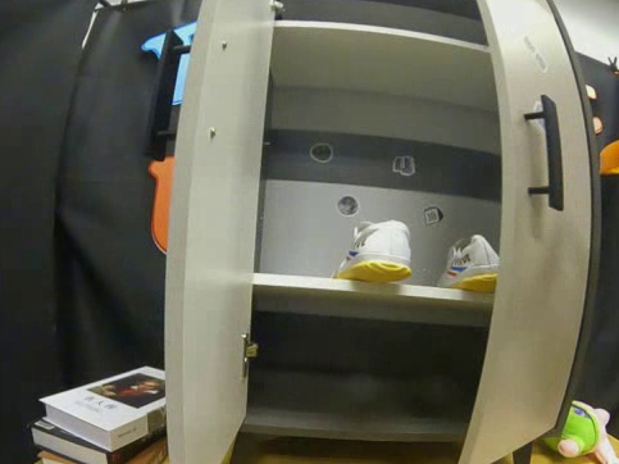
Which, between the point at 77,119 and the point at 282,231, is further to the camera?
the point at 77,119

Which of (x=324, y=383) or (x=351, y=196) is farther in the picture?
(x=351, y=196)

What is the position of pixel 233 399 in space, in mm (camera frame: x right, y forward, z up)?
(-81, 398, -201)

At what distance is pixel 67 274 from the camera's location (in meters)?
0.84

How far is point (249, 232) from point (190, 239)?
7.70 inches

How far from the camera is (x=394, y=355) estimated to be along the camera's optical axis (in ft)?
2.34

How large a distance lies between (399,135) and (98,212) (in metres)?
0.68

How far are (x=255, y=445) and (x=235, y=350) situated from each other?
0.992ft

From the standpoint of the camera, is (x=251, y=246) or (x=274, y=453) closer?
(x=251, y=246)

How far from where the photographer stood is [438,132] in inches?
29.30

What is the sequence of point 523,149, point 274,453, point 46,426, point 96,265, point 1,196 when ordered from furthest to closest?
point 96,265, point 1,196, point 274,453, point 46,426, point 523,149

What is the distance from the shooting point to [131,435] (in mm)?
469

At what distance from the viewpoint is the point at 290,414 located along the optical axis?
0.48m

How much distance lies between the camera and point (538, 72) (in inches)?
15.52

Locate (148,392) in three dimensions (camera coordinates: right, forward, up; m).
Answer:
(-0.271, 0.592, -0.293)

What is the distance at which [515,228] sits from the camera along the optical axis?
33.8 cm

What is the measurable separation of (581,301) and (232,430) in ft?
1.58

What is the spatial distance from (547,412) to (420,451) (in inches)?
9.99

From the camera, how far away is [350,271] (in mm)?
490

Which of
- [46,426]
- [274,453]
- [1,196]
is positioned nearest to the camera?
[46,426]

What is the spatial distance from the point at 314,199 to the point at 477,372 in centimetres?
48.7

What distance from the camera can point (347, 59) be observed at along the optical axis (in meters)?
0.63

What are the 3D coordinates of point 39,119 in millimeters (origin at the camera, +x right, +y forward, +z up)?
(-593, 760, 335)
